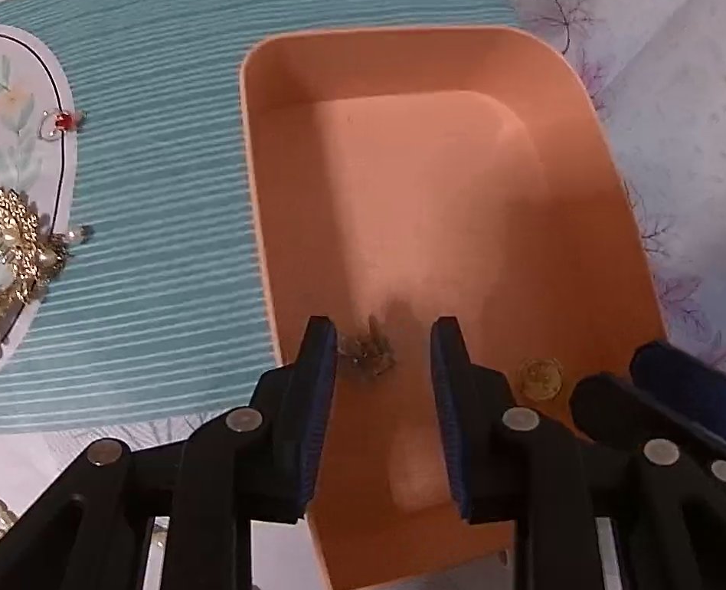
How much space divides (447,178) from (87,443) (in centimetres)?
18.4

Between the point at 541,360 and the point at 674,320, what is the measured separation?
0.943 ft

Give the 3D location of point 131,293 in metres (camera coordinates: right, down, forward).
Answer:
(-0.090, 0.003, 0.167)

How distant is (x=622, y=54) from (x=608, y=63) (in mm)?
26

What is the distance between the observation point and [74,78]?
6.90 inches

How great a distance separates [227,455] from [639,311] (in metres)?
0.148

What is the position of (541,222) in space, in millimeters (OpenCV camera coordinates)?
(78, -30, 193)

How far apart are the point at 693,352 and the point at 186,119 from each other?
17.00 inches

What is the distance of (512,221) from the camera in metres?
0.191

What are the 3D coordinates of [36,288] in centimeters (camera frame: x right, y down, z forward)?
(-13.4, 0.4, 16.1)

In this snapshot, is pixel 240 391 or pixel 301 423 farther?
pixel 240 391

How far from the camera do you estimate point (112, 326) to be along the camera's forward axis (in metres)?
0.164

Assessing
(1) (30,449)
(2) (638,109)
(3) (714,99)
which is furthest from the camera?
(2) (638,109)

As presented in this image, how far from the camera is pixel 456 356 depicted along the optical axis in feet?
0.348

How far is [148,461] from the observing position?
0.252 feet

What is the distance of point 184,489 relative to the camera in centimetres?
6.7

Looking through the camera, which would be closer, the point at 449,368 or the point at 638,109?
the point at 449,368

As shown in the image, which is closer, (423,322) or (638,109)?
(423,322)

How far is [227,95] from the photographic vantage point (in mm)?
185

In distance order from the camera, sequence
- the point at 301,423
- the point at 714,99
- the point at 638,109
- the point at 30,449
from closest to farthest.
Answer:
the point at 301,423
the point at 30,449
the point at 714,99
the point at 638,109

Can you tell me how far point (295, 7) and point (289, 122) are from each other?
0.072 meters

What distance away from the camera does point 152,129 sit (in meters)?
0.178

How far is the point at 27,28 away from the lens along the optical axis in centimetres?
17.4
